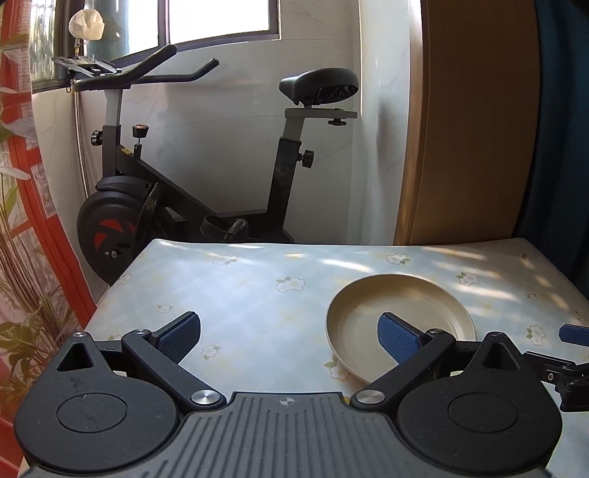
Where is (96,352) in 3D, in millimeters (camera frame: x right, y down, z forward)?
(-65, 36, 69)

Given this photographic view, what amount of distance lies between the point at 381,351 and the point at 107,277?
1.071 metres

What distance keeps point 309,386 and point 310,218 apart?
938mm

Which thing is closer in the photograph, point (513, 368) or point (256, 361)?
point (513, 368)

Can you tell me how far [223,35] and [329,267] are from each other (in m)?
1.073

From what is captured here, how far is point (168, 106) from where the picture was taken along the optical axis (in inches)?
36.89

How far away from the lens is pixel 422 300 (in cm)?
37.2

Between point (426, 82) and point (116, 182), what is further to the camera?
point (116, 182)

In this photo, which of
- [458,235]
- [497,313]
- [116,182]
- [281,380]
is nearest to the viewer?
[281,380]

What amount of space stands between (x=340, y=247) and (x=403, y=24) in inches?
19.95

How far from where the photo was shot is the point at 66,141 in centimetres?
83.9

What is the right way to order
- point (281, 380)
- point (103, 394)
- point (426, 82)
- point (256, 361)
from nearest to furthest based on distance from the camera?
point (103, 394) → point (281, 380) → point (256, 361) → point (426, 82)

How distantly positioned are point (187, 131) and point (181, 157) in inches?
4.38

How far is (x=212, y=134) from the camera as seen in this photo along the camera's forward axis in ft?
3.296

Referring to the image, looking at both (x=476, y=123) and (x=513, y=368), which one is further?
(x=476, y=123)

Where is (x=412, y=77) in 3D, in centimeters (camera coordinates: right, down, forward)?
(22.4, -30.5, 43.1)

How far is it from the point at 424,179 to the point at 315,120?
2.051 ft

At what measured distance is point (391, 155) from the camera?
63.9 centimetres

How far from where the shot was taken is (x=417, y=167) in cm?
48.0

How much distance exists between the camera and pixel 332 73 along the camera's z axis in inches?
22.64

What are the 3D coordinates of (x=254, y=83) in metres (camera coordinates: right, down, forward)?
(-0.144, -0.574, 0.911)

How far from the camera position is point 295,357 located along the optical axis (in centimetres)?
30.9

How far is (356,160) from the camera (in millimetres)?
988
